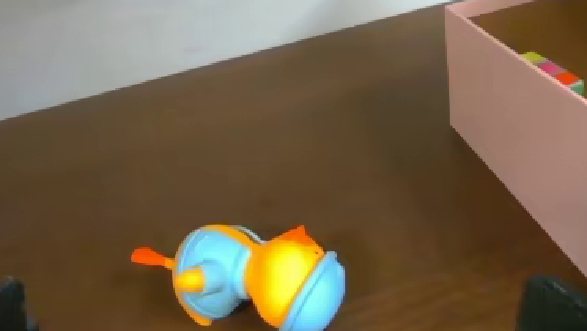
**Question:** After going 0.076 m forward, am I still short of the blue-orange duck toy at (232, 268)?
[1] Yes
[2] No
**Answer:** [1] Yes

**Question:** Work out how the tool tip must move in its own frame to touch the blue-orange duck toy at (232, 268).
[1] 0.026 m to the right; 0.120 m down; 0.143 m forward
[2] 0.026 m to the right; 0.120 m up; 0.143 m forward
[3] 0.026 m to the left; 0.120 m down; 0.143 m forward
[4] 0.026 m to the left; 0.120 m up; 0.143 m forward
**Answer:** [3] 0.026 m to the left; 0.120 m down; 0.143 m forward

